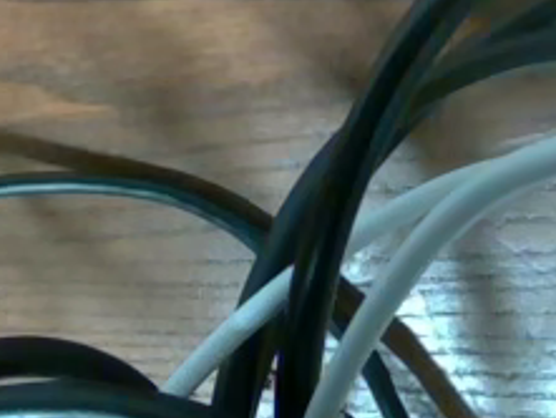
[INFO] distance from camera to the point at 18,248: 18.1 centimetres
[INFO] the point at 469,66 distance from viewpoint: 13.1 centimetres
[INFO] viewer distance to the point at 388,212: 14.2 centimetres
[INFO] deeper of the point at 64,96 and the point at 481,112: the point at 64,96
